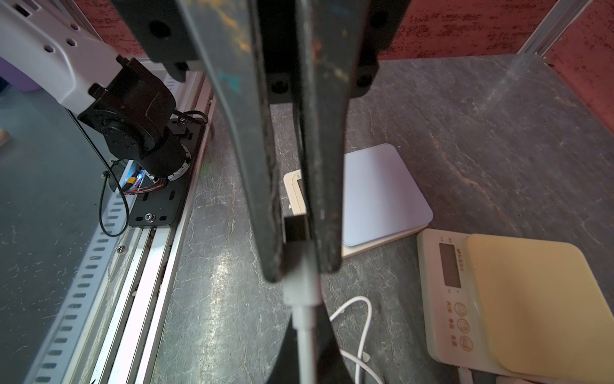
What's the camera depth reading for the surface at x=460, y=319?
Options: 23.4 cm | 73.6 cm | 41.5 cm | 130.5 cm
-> 23.4 cm
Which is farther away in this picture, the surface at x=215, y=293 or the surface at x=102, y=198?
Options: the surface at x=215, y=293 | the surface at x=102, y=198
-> the surface at x=102, y=198
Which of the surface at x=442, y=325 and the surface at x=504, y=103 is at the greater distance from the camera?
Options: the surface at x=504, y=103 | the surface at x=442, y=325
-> the surface at x=504, y=103
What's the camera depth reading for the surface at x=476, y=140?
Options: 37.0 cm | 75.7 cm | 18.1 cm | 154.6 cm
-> 37.0 cm
